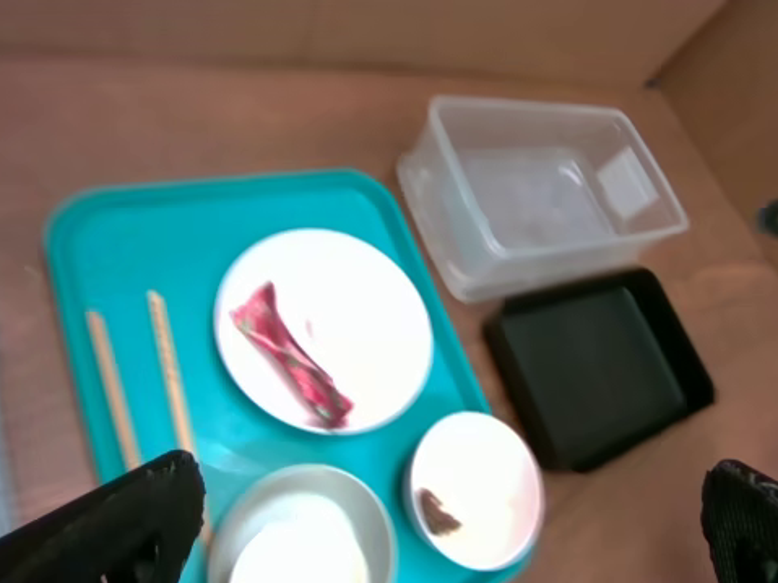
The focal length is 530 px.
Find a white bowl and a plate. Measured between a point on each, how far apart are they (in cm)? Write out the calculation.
White bowl: at (473, 465), depth ≈ 47.1 cm
Plate: at (350, 306), depth ≈ 48.9 cm
Difference across the image ≈ 18.2 cm
Depth difference = 48.9 − 47.1 = 1.8 cm
Total distance = √(difference across the image² + depth difference²) = √(18.2² + 1.8²) = 18.3 cm
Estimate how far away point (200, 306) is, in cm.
42.8
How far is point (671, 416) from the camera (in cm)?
62.7
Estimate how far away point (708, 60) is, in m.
0.935
